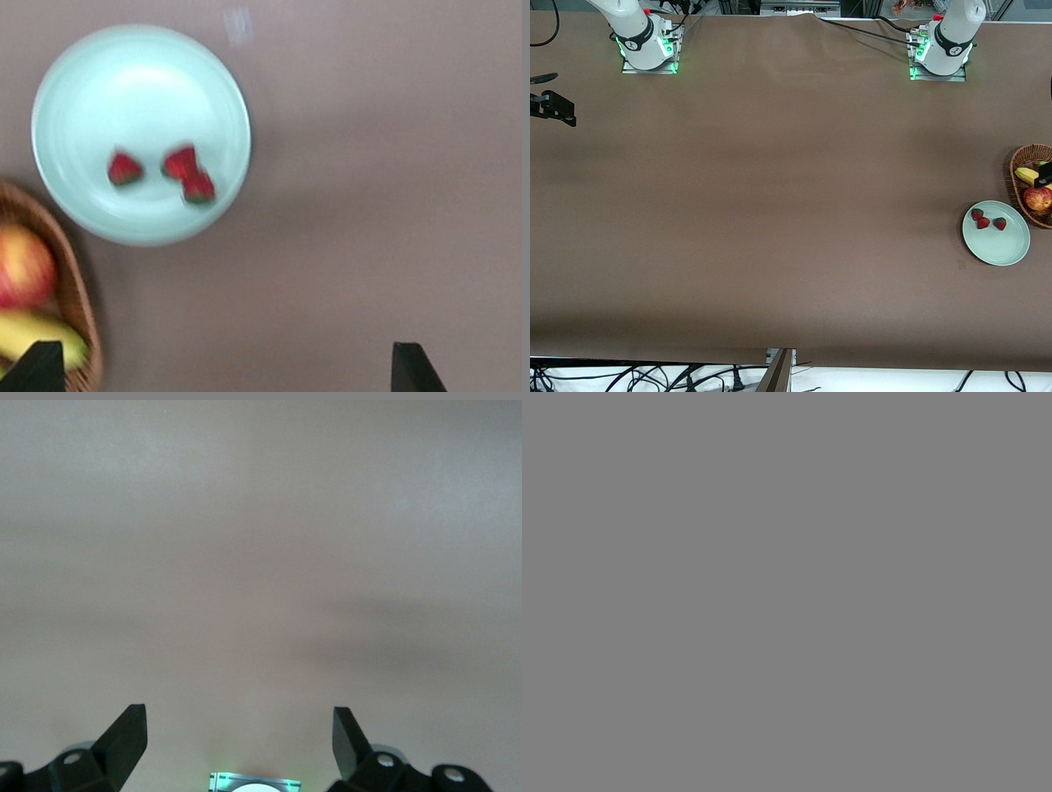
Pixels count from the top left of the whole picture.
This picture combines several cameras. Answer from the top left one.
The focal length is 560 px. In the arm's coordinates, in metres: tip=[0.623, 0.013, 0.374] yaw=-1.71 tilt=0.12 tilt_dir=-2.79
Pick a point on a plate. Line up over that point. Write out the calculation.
Plate: at (124, 87)
Where the gripper would land: (232, 137)
Gap right in the picture ≈ -0.099 m
Gap up in the picture ≈ 0.048 m
Picture right, in the arm's axes = (cos(yaw), sin(yaw)) = (cos(-1.71), sin(-1.71)) = (-0.139, -0.990)
Picture up, in the arm's axes = (-sin(yaw), cos(yaw)) = (0.990, -0.139)
Move = gap right × picture right + gap up × picture up = -0.099 × (-0.139, -0.990) + 0.048 × (0.990, -0.139) = (0.061, 0.091) m
Goal = tip + move = (0.623, 0.013) + (0.061, 0.091) = (0.684, 0.104) m
Distance to move = √(0.061² + 0.091²) = 0.110 m
Lined up already (within 0.02 m)? 0.110 ≥ 0.02, so no
